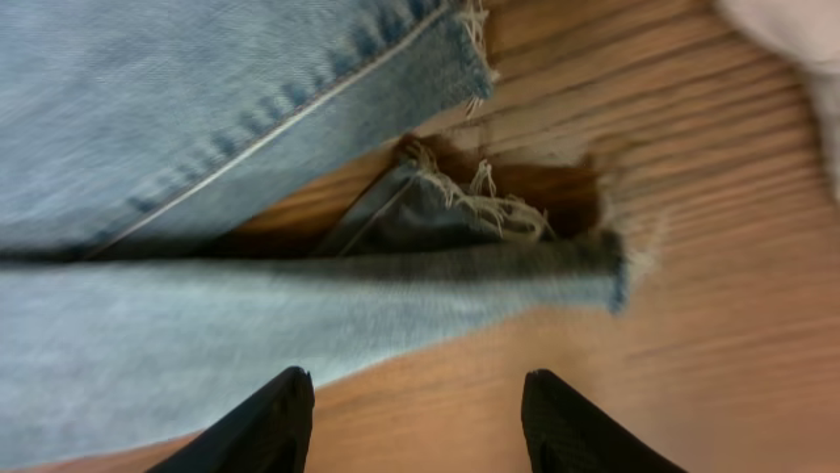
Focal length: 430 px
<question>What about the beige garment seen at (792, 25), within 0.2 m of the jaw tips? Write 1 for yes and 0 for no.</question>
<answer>1</answer>
